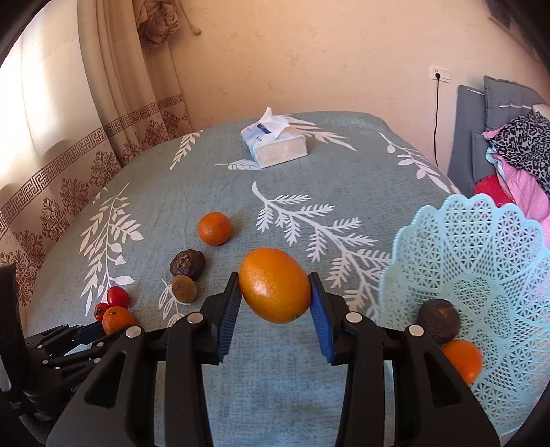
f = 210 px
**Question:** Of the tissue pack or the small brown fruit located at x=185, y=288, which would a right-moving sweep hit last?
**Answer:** the tissue pack

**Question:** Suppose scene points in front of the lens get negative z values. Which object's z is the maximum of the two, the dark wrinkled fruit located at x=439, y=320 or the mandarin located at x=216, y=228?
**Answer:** the dark wrinkled fruit

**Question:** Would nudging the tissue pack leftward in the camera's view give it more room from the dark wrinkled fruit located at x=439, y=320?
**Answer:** yes

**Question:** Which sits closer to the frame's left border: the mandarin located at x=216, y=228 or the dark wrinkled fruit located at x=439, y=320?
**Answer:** the mandarin

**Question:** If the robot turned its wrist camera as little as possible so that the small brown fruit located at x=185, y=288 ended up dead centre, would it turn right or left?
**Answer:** left

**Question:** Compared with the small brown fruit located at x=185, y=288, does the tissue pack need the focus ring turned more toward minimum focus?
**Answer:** no

